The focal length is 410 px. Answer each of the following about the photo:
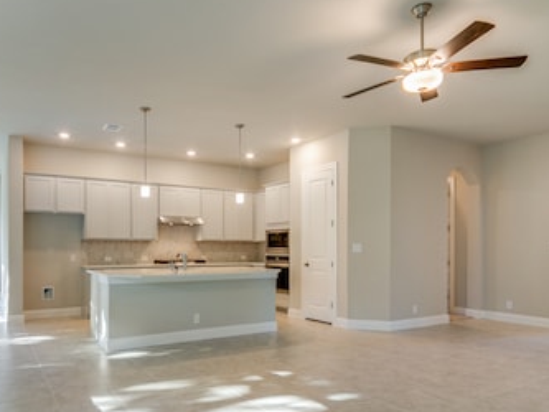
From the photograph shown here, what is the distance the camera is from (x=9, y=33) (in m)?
3.42

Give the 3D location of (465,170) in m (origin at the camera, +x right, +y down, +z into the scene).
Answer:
(3.21, -0.54, 7.83)

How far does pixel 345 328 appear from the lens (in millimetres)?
6381

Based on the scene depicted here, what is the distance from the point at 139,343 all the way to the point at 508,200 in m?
6.50

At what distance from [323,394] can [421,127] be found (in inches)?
188

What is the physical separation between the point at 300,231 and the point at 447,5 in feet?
14.9

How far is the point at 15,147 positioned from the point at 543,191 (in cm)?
855

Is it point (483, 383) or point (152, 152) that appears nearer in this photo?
point (483, 383)

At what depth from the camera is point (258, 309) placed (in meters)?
5.90

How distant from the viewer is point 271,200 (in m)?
8.60

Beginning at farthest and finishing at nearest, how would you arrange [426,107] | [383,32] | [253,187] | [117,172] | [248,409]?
1. [253,187]
2. [117,172]
3. [426,107]
4. [383,32]
5. [248,409]

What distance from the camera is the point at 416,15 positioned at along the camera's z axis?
11.6ft

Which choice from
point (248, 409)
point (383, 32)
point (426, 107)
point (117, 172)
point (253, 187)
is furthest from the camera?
point (253, 187)

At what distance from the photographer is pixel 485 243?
790 centimetres

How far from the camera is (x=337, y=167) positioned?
22.8ft

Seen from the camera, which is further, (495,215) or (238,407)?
(495,215)

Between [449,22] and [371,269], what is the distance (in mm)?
3717

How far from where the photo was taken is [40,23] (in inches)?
131

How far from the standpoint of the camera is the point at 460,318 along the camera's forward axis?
760cm

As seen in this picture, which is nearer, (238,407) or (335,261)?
(238,407)

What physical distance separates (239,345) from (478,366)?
2605 millimetres

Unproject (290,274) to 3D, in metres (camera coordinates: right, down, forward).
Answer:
(0.24, 1.31, 7.61)

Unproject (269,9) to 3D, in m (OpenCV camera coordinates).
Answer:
(-0.08, -1.48, 3.35)
